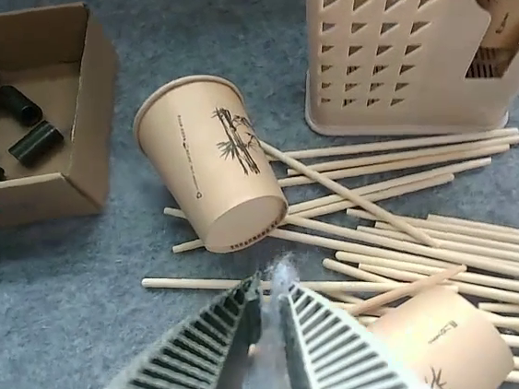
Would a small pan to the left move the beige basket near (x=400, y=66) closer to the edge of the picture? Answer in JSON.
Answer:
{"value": "yes"}
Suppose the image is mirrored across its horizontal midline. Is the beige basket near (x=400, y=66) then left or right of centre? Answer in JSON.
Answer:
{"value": "right"}
